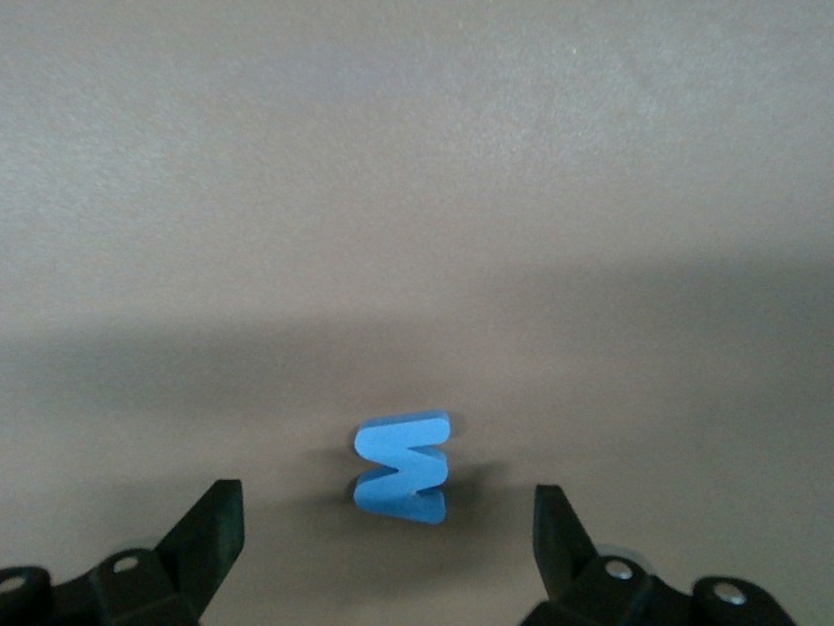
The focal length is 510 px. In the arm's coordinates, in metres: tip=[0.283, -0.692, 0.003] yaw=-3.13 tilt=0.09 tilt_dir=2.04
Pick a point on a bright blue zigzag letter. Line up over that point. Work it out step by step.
Bright blue zigzag letter: pixel (403, 468)
Where the gripper would land: (389, 499)
Error right in the picture ≈ 0.005 m
Error up in the picture ≈ 0.011 m
Picture right, in the arm's axes = (cos(yaw), sin(yaw)) = (cos(-3.13), sin(-3.13)) = (-1.000, -0.012)
Picture up, in the arm's axes = (-sin(yaw), cos(yaw)) = (0.012, -1.000)
Move = error right · picture right + error up · picture up = 0.005 · (-1.000, -0.012) + 0.011 · (0.012, -1.000) = (-0.005, -0.011) m
New position = tip + move = (0.283, -0.692) + (-0.005, -0.011) = (0.278, -0.703) m
Length of the move = √((-0.005)² + (-0.011)²) = 0.012 m
Lined up before the move (within 0.02 m)? 0.012 < 0.02, so yes
